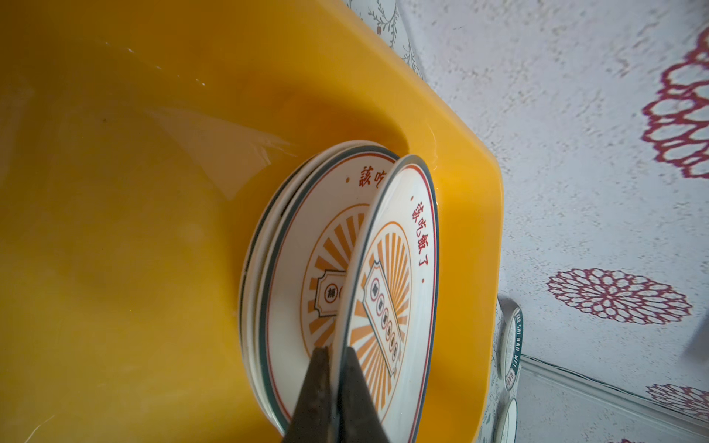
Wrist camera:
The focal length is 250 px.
Input: Work out how much farther pixel x=427, y=55 lies from the camera than the plastic bin near x=115, y=192 does. In mm, please. Tell me briefly.
Output: 191 mm farther.
Input: Using depth, how far is the sunburst plate near x=399, y=268 from the plastic bin near x=115, y=192, in mm? Tell me briefly.
Output: That's roughly 162 mm.
Input: Pixel x=129, y=45 and pixel x=373, y=177: how much farther off is the second one, in mm? Tell me briefly.
Output: Just about 58 mm.
Input: Could you estimate how far the sunburst plate near x=399, y=268 is from the camera, in mm? Tell me briefly.
Output: It's about 177 mm away.
